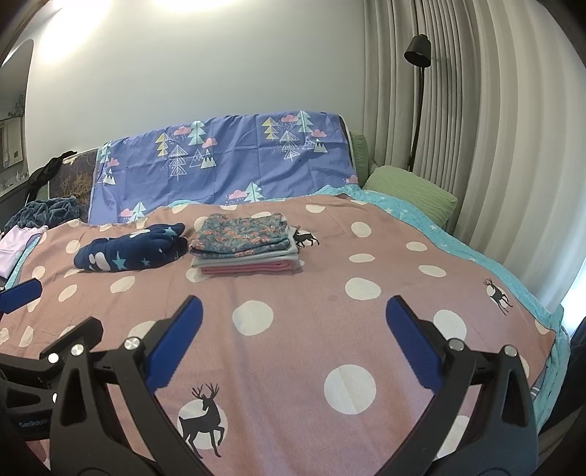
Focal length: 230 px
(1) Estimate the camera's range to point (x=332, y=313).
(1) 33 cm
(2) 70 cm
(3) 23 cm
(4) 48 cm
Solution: (1)
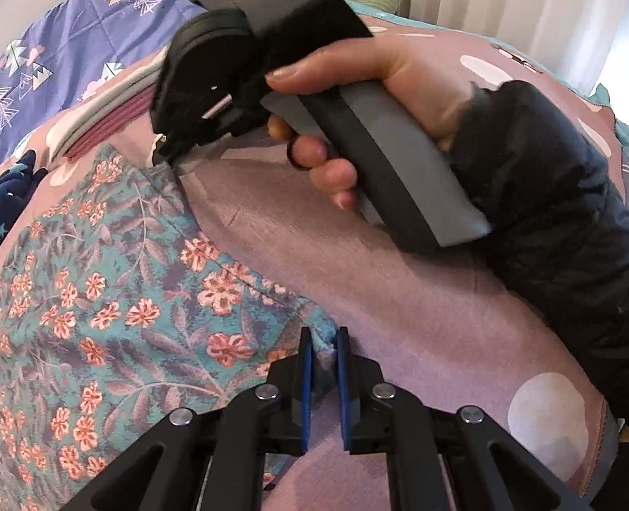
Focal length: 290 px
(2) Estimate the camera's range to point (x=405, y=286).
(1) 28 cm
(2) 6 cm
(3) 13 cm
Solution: (3)
